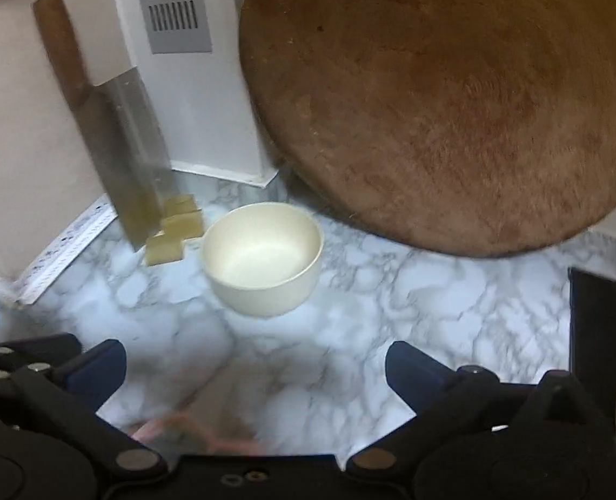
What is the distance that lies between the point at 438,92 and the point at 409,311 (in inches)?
7.82

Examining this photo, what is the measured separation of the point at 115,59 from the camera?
0.360m

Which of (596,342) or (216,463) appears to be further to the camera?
(596,342)

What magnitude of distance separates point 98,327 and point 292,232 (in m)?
0.223

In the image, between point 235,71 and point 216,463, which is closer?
point 216,463

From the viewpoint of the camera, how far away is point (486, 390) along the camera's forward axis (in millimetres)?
83

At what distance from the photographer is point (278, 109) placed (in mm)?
358

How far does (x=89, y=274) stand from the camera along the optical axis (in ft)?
1.296

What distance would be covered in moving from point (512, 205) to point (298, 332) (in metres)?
0.234

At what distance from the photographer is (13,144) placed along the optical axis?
0.278m

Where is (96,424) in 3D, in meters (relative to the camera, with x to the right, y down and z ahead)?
(-0.038, 0.032, 0.062)

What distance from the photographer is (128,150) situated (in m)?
0.393

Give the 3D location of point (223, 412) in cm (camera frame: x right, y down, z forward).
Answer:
(-6.6, 13.2, 30.4)

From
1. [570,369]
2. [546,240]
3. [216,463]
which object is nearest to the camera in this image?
[216,463]

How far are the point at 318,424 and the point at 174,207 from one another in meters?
0.286

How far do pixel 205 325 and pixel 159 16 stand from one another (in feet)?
1.028

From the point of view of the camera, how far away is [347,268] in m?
0.414

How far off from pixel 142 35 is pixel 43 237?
0.236 m

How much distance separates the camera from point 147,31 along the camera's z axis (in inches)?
13.82

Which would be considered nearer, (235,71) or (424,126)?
(424,126)

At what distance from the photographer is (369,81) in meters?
0.310

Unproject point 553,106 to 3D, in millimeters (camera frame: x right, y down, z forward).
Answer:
(199, -112, 264)

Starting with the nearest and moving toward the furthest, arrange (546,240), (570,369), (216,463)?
1. (216,463)
2. (570,369)
3. (546,240)
